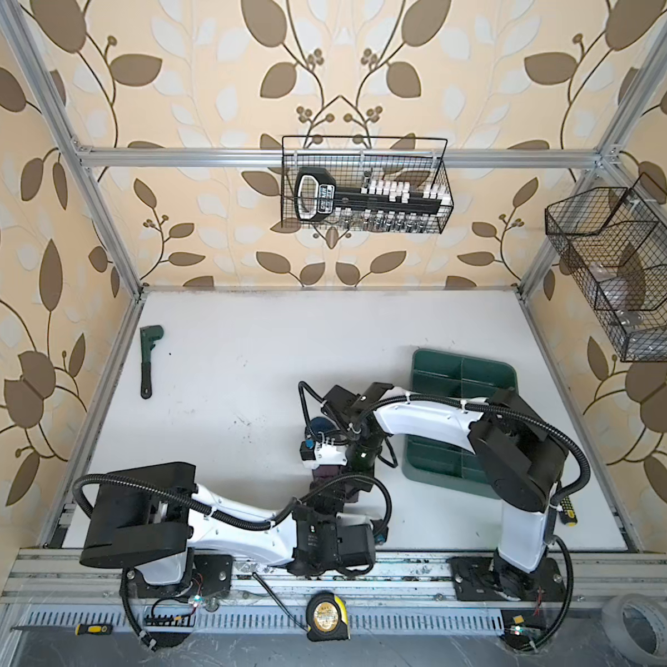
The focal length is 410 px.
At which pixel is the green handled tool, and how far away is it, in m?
(145, 362), 1.053 m
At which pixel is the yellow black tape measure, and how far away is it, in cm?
(327, 615), 68.7 cm
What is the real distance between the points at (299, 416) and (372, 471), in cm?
17.2
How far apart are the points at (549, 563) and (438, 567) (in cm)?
20.6
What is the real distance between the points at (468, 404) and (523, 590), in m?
0.36
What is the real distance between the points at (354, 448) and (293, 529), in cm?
24.0
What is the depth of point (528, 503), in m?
0.48
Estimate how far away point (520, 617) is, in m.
0.72
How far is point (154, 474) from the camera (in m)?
0.46
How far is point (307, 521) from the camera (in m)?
0.59
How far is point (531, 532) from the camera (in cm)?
56.3
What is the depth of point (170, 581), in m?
0.61
